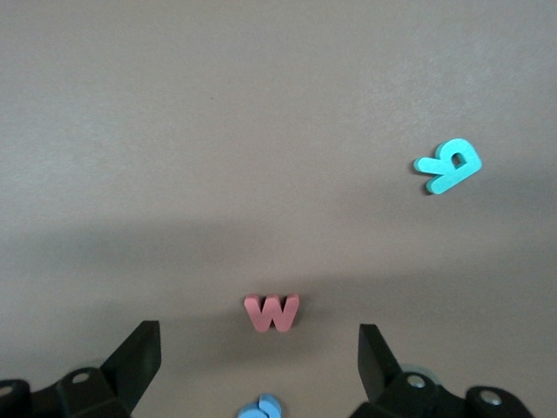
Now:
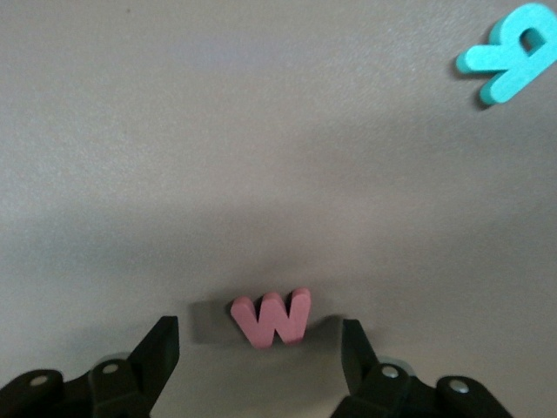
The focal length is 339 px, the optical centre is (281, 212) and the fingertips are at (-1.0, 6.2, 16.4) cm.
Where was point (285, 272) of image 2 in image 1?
[284, 281]
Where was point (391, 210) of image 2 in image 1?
[361, 249]
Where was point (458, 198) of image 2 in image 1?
[405, 249]
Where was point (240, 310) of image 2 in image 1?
[250, 303]
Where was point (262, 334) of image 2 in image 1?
[263, 322]
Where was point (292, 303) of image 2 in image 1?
[286, 303]
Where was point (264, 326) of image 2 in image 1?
[265, 316]
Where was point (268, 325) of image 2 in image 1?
[267, 315]
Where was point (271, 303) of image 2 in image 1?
[271, 301]
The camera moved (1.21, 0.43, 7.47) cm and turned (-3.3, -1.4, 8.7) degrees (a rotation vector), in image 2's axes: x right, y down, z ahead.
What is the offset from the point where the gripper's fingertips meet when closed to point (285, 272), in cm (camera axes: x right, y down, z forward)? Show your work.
Match in image 1: (284, 281)
Lens distortion: small
With the camera's turn undone = (284, 281) rotated by (3.3, 1.4, -8.7) degrees = (301, 259)
Parallax in x = 301 - 285 = 16 px
Pixels from centre = 301 - 281 = 20 px
Depth = (focal length × move right - pixels from centre × move ahead) / parallax = (339 × 1.21 - 20 × 7.47) / 16 = (410.19 - 149.4) / 16 = 260.79 / 16 = 16.3 cm
Right of the camera = (x - centre x) × depth / focal length = (285 - 281) × 16.3 / 339 = 0.2 cm
Down from the camera = (y - centre y) × depth / focal length = (272 - 212) × 16.3 / 339 = 2.9 cm
Offset = (right, down, depth) - fingertips = (0.2, 2.9, 16.3) - (-1.0, 6.2, 16.4) = (1.2, -3.3, -0.1) cm
Between the fingers? no
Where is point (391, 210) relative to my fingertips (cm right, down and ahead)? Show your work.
Match in image 1: (361, 249)
Lens distortion: small
With the camera's turn undone = (361, 249) rotated by (3.3, 1.4, -8.7) degrees = (373, 216)
Parallax in x = 373 - 391 = -18 px
Pixels from centre = 373 - 281 = 92 px
Depth = (focal length × move right - pixels from centre × move ahead) / parallax = (339 × 1.21 - 92 × 7.47) / (-18) = (410.19 - 687.24) / (-18) = -277.05 / (-18) = 15.4 cm
Right of the camera = (x - centre x) × depth / focal length = (391 - 281) × 15.4 / 339 = 5.0 cm
Down from the camera = (y - centre y) × depth / focal length = (210 - 212) × 15.4 / 339 = -0.1 cm
Offset = (right, down, depth) - fingertips = (5.0, -0.1, 15.4) - (-1.0, 6.2, 16.4) = (6.0, -6.3, -1.0) cm
Between the fingers? no
